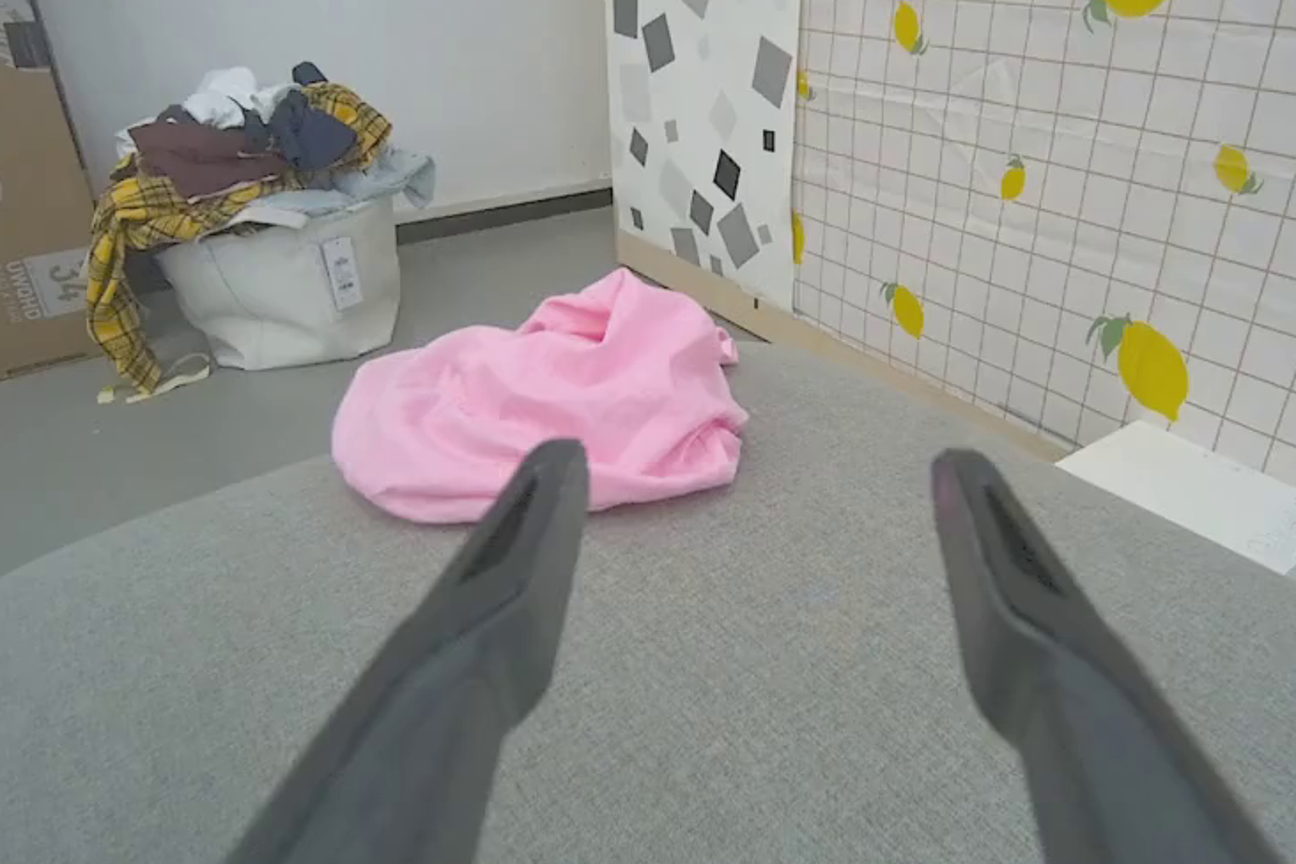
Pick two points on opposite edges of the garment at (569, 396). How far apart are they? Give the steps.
Actual size ≈ 19.7 cm
Edge pixels: (331, 437), (722, 370)
Size in pixels = √((722 - 331)² + (437 - 370)²) = 397 px
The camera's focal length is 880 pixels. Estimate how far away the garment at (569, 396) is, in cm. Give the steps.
Distance from the camera = focal length × actual size / size in pixels = 880 × 19.7 / 397 = 43.7 cm
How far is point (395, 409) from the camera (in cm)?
43.0
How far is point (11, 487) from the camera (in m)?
1.151
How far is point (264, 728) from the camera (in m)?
0.303
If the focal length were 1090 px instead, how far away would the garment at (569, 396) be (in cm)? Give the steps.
Distance from the camera = focal length × actual size / size in pixels = 1090 × 19.7 / 397 = 54.1 cm
